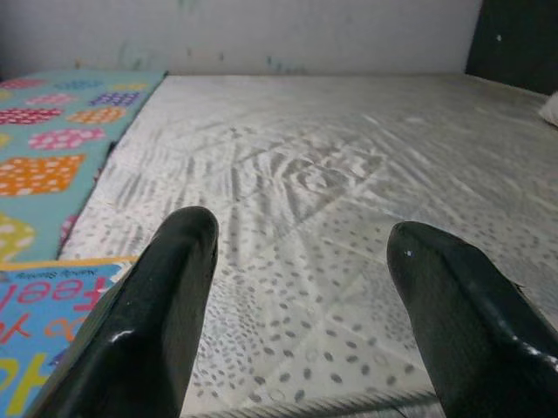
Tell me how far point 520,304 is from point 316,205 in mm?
409

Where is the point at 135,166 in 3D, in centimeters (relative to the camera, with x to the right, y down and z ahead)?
(-23.6, -6.9, 57.3)

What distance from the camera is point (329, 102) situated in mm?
995

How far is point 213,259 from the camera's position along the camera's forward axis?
10.1 centimetres

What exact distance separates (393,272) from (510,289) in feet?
0.128

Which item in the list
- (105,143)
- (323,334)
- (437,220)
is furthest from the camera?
(105,143)

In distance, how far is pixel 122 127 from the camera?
739 mm

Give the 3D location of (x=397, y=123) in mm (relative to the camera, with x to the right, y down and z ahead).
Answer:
(270, -201, 824)

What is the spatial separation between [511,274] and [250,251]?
26.3 cm

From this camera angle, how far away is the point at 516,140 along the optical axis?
2.424 ft

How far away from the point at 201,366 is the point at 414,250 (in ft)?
0.709

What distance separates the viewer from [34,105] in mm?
861

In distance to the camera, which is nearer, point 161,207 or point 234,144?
point 161,207

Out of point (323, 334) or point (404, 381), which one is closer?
point (404, 381)

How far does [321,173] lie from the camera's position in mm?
561

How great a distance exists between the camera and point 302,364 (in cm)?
25.9

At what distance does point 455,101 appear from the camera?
41.97 inches

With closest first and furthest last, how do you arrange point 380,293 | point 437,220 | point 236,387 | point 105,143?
1. point 236,387
2. point 380,293
3. point 437,220
4. point 105,143

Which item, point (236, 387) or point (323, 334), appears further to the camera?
point (323, 334)

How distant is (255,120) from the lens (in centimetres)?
81.7

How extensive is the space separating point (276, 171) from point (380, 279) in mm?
278

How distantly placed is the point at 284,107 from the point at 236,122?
185 mm

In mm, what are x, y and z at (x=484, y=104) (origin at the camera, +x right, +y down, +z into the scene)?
(600, -310, 1041)
